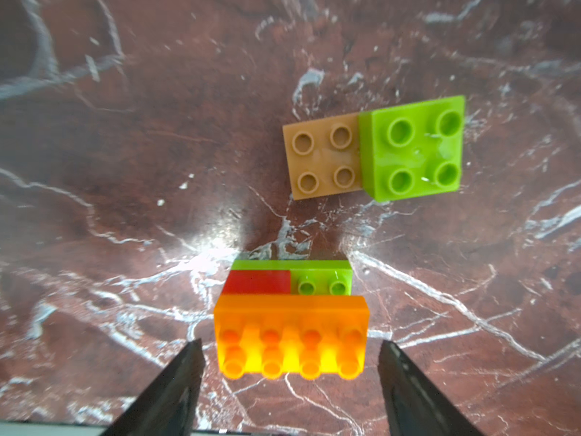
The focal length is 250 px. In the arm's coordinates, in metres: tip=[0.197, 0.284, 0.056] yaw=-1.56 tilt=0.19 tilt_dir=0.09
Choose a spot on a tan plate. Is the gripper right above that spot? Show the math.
Tan plate: at (322, 161)
Where the gripper would land: (291, 340)
Offset right in the picture ≈ 0.013 m
Offset up in the picture ≈ 0.066 m
Picture right, in the arm's axes = (cos(yaw), sin(yaw)) = (cos(-1.56), sin(-1.56)) = (0.011, -1.000)
Picture up, in the arm's axes = (-sin(yaw), cos(yaw)) = (1.000, 0.011)
Move = offset right * picture right + offset up * picture up = 0.013 * (0.011, -1.000) + 0.066 * (1.000, 0.011) = (0.066, -0.012) m
Goal = tip + move = (0.197, 0.284) + (0.066, -0.012) = (0.263, 0.272) m
Length of the move = sqrt(0.066^2 + (-0.012)^2) = 0.067 m
Lined up (within 0.02 m)? 0.067 >= 0.02, so no
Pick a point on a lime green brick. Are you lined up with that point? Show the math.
Lime green brick: at (414, 145)
Where the gripper would land: (291, 340)
Offset right in the picture ≈ 0.043 m
Offset up in the picture ≈ 0.074 m
Picture right, in the arm's axes = (cos(yaw), sin(yaw)) = (cos(-1.56), sin(-1.56)) = (0.011, -1.000)
Picture up, in the arm's axes = (-sin(yaw), cos(yaw)) = (1.000, 0.011)
Move = offset right * picture right + offset up * picture up = 0.043 * (0.011, -1.000) + 0.074 * (1.000, 0.011) = (0.074, -0.042) m
Goal = tip + move = (0.197, 0.284) + (0.074, -0.042) = (0.271, 0.242) m
Length of the move = sqrt(0.074^2 + (-0.042)^2) = 0.085 m
Lined up (within 0.02 m)? 0.085 >= 0.02, so no
